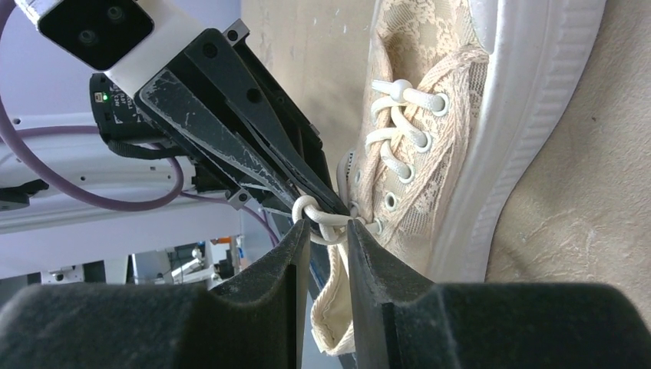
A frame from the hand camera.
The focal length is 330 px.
Operator: If the sole @ (546,30) were nudged toward the picture's centre line, which way would it travel, left or right? Answer in JSON.
Robot: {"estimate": "left"}
Operator: If the gripper moved right, as seen from its wrist camera, would that carry it toward the sole @ (546,30)? Answer in JSON.
Robot: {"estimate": "yes"}
